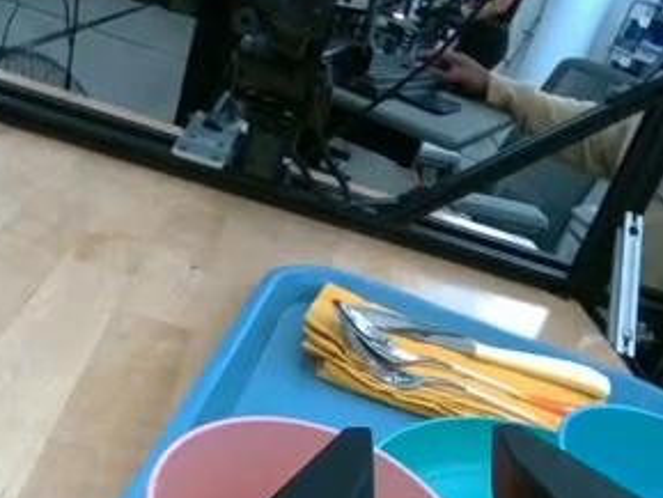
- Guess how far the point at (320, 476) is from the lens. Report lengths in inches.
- approx. 3.4 in
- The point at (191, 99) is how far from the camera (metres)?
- approx. 1.167 m
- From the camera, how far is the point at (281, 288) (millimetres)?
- approx. 527 mm
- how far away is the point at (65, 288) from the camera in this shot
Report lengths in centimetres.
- approx. 46.8 cm
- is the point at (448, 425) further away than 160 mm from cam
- yes
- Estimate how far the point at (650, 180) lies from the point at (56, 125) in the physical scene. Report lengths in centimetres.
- approx. 57.6 cm
